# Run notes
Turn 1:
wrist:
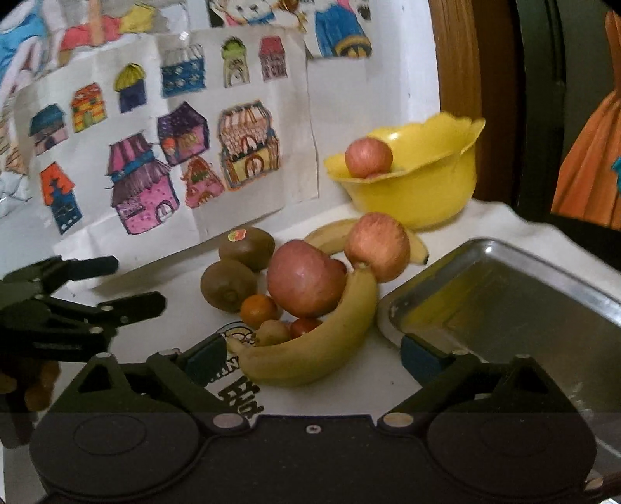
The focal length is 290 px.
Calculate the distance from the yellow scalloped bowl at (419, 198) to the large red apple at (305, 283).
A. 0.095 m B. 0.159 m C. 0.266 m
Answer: B.
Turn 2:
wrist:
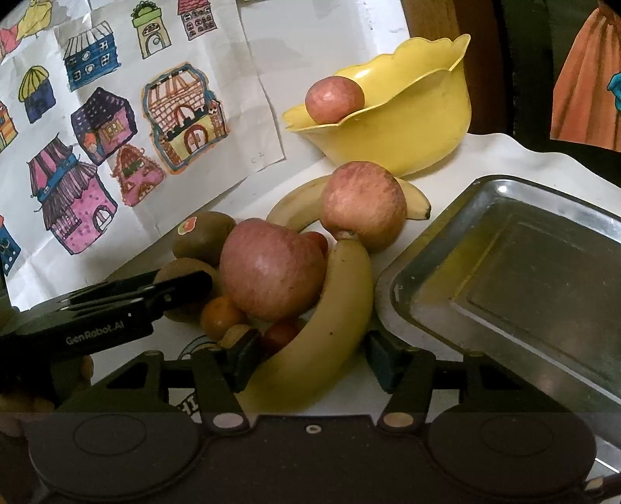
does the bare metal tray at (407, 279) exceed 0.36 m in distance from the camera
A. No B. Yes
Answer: A.
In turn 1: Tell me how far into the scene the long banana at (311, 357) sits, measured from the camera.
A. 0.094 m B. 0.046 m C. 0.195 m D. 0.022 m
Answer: C.
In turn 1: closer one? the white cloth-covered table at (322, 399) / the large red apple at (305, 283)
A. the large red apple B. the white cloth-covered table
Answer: B.
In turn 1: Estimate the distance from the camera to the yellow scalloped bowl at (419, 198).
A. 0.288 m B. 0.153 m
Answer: A.
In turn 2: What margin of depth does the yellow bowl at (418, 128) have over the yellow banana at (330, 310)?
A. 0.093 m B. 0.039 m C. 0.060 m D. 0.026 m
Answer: C.
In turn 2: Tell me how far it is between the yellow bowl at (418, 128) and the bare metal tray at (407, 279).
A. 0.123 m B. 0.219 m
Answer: A.
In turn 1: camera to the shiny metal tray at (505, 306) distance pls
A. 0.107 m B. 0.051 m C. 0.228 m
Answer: C.
